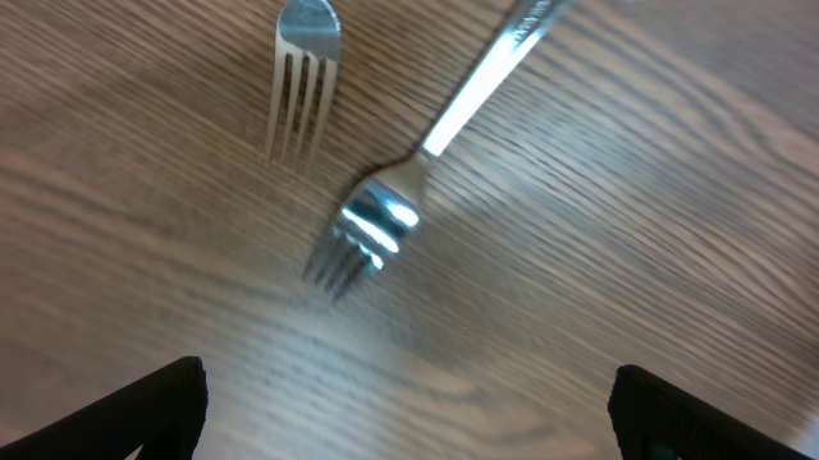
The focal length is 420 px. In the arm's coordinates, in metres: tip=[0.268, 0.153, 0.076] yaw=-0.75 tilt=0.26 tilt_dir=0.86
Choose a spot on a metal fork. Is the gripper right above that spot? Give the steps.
Metal fork: pixel (376, 219)
Where the gripper would land: (410, 272)
Offset right in the picture: about -0.015 m
Offset up in the picture: about 0.023 m
Picture right, in the arm's axes = (cos(yaw), sin(yaw)) = (cos(-0.75), sin(-0.75)) = (0.732, -0.682)
Picture up, in the arm's axes = (-sin(yaw), cos(yaw)) = (0.682, 0.732)
Move = offset right * picture right + offset up * picture up = -0.015 * (0.732, -0.682) + 0.023 * (0.682, 0.732) = (0.005, 0.027) m
Goal = tip + move = (0.268, 0.153) + (0.005, 0.027) = (0.273, 0.180) m
Length of the move = sqrt(0.005^2 + 0.027^2) = 0.027 m
Lined up (within 0.02 m)? 0.027 >= 0.02, so no
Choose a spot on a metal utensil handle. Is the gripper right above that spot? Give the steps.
Metal utensil handle: pixel (527, 26)
Where the gripper would land: (410, 272)
Offset right in the picture: about 0.043 m
Offset up in the picture: about 0.099 m
Picture right, in the arm's axes = (cos(yaw), sin(yaw)) = (cos(-0.75), sin(-0.75)) = (0.732, -0.682)
Picture up, in the arm's axes = (-sin(yaw), cos(yaw)) = (0.682, 0.732)
Move = offset right * picture right + offset up * picture up = 0.043 * (0.732, -0.682) + 0.099 * (0.682, 0.732) = (0.099, 0.043) m
Goal = tip + move = (0.268, 0.153) + (0.099, 0.043) = (0.367, 0.196) m
Length of the move = sqrt(0.099^2 + 0.043^2) = 0.108 m
Lined up (within 0.02 m)? 0.108 >= 0.02, so no
